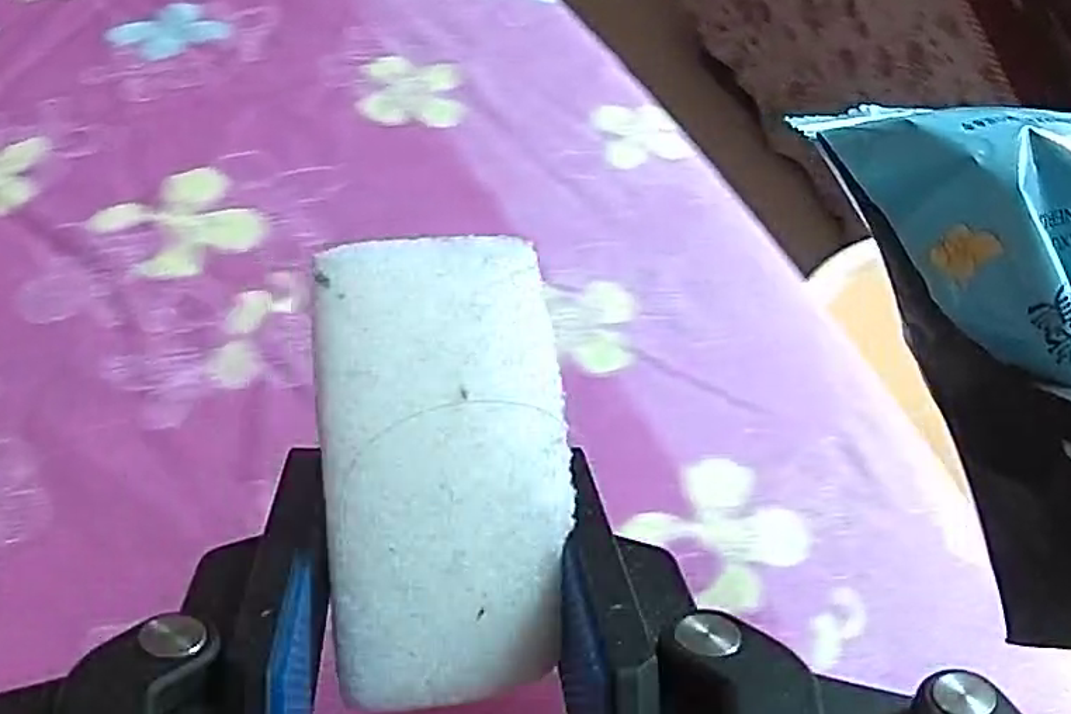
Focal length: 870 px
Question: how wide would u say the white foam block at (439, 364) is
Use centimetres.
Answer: 2.9 cm

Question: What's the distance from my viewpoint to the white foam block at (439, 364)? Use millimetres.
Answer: 102 mm

